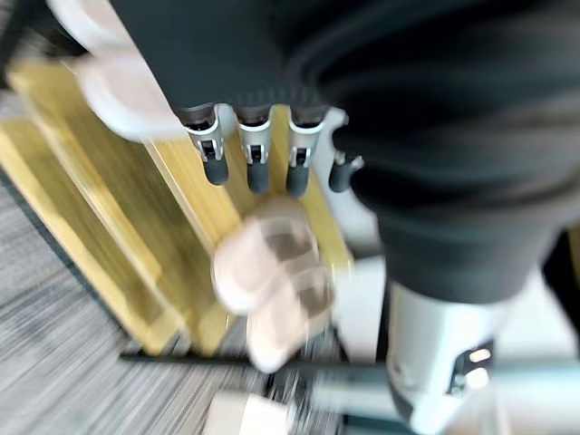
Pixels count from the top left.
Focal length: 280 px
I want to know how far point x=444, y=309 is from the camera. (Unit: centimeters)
11.4 cm
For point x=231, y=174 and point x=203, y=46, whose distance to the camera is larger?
Point x=231, y=174
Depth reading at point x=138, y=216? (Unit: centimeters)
48.3 cm
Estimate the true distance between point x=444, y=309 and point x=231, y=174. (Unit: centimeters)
38.8 cm
